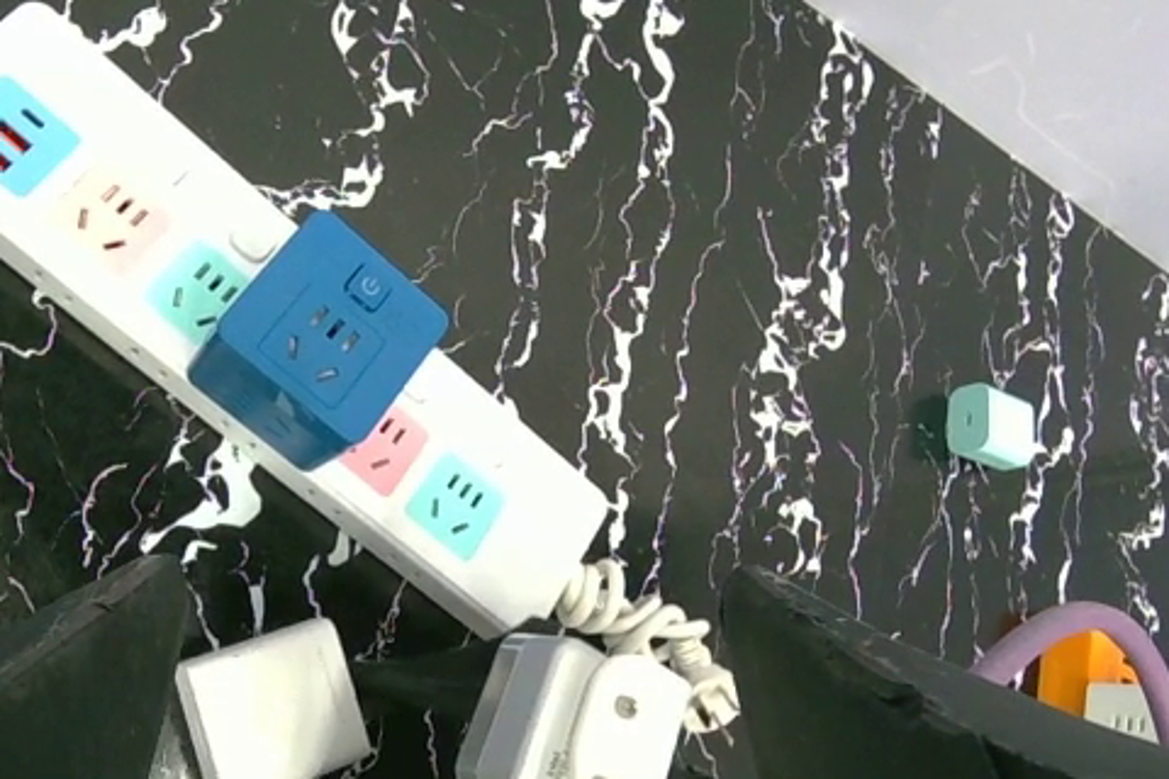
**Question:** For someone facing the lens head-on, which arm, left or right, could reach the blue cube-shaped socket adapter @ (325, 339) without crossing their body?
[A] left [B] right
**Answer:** B

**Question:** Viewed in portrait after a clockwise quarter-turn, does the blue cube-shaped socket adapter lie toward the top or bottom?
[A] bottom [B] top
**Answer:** B

